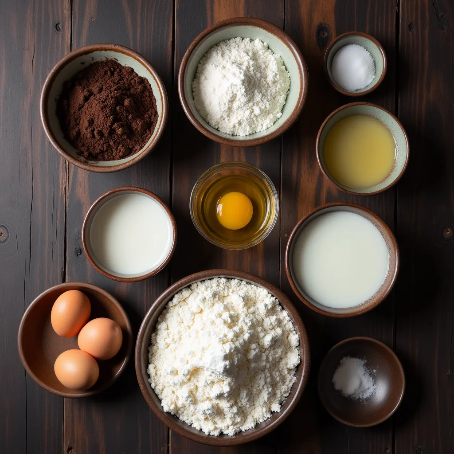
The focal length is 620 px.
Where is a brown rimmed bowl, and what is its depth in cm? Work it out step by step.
Pixel: (181, 424)
Edge pixels: (138, 332), (302, 392)
Span in the image = √((302 − 138)² + (392 − 332)²) = 175 px
True span ≈ 19.4 cm
Distance from the camera = focal length × true span / span in the image = 620 × 19.4 / 175 = 68.7 cm
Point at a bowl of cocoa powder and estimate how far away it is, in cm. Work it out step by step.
Pixel: (104, 107)
Edge pixels: (88, 45), (120, 170)
Span in the image = √((120 − 88)² + (170 − 45)²) = 129 px
True span ≈ 14.9 cm
Distance from the camera = focal length × true span / span in the image = 620 × 14.9 / 129 = 71.6 cm
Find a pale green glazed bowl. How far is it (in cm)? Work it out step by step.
Pixel: (275, 45)
Edge pixels: (180, 68), (307, 83)
Span in the image = √((307 − 180)² + (83 − 68)²) = 128 px
True span ≈ 14.8 cm
Distance from the camera = focal length × true span / span in the image = 620 × 14.8 / 128 = 71.7 cm
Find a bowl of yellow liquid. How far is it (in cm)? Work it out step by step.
Pixel: (362, 149)
Edge pixels: (328, 116), (397, 181)
Span in the image = √((397 − 328)² + (181 − 116)²) = 95 px
True span ≈ 11.3 cm
Distance from the camera = focal length × true span / span in the image = 620 × 11.3 / 95 = 73.7 cm
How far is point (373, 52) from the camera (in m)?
0.74
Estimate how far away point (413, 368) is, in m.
0.76
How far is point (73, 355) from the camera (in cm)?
70.0
